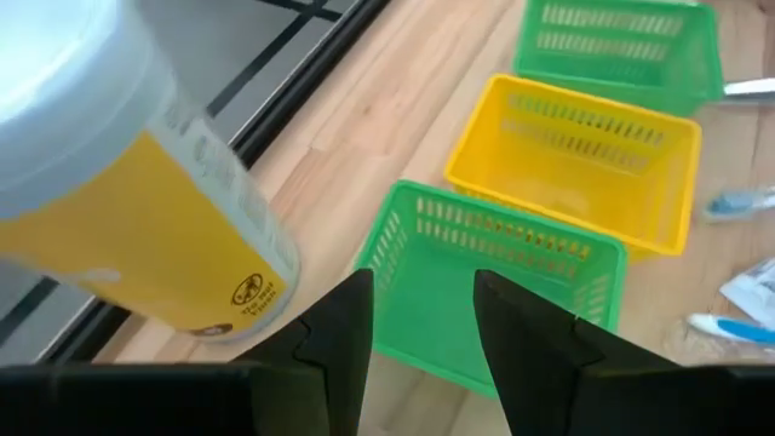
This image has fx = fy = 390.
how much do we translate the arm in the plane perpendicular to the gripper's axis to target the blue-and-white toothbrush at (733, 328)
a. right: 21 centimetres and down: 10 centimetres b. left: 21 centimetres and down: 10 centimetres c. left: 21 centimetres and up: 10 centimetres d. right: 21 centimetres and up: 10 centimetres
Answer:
a
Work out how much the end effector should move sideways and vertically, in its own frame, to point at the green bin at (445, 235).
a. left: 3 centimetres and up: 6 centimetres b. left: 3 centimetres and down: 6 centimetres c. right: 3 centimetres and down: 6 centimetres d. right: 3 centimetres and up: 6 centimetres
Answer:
c
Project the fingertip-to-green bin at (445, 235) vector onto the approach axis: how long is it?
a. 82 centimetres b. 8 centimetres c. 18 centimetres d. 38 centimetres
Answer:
c
